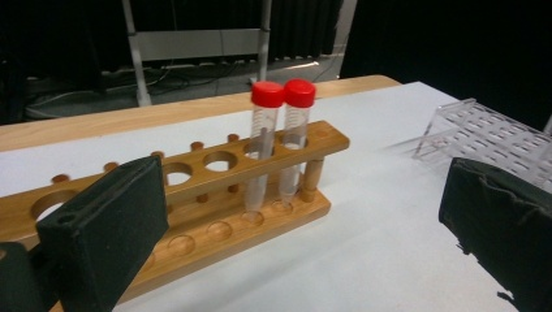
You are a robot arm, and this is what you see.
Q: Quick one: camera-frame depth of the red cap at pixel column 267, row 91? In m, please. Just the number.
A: 0.172
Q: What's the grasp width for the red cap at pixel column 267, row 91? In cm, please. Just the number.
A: 2.0
